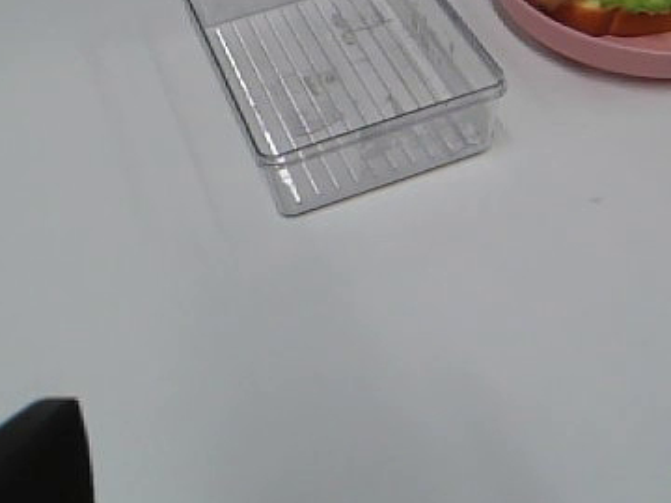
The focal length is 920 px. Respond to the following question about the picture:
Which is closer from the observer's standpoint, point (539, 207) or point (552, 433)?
point (552, 433)

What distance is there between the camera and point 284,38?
22.32 inches

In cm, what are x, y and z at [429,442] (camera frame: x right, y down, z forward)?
(4.0, 8.0, 38.9)

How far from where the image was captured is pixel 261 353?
1.393 ft

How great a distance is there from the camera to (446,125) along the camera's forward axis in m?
0.465

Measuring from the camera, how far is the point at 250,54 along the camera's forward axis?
1.835 feet

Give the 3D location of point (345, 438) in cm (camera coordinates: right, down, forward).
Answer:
(0.5, 7.9, 39.4)

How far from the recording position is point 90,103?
54.3 cm

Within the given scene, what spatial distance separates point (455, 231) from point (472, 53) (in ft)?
0.317

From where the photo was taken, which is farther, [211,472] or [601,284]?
[601,284]

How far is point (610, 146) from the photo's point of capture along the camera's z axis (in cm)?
48.7

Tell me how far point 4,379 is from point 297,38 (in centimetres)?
26.5

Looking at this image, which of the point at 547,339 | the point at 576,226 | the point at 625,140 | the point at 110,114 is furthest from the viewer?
the point at 110,114

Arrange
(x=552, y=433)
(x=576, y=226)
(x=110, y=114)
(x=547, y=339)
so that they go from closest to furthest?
1. (x=552, y=433)
2. (x=547, y=339)
3. (x=576, y=226)
4. (x=110, y=114)

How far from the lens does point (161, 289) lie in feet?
1.485

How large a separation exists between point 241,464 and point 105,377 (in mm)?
79

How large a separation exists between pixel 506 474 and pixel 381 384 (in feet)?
0.219

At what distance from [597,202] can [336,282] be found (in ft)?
0.459

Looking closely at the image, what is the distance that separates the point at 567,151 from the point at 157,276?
0.224 metres

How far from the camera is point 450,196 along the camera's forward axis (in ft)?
1.557

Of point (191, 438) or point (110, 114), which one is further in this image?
point (110, 114)

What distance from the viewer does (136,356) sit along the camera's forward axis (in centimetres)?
43.0

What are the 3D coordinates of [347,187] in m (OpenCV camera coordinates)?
(0.006, -0.033, 0.472)
